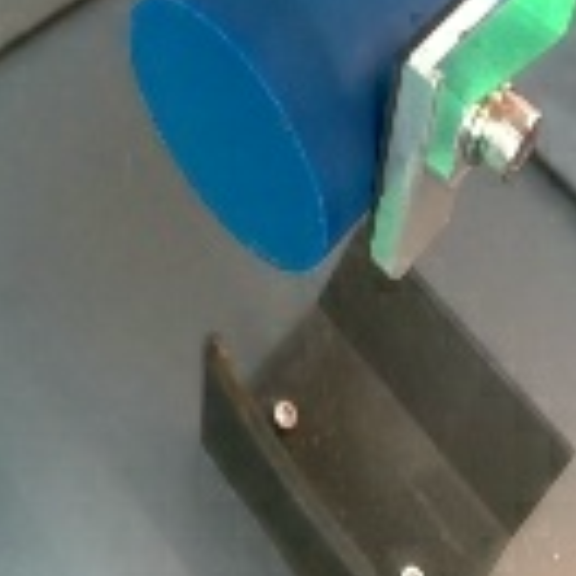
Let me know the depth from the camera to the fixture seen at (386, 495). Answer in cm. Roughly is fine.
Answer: Maybe 31 cm.
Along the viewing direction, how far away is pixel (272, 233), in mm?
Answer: Close to 138 mm.
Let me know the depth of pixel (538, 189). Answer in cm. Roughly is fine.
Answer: Estimated at 40 cm.
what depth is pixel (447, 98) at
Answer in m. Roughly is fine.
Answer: Approximately 0.11 m.
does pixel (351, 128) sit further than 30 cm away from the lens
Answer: No.
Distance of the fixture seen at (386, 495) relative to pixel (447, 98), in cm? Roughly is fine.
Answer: roughly 22 cm
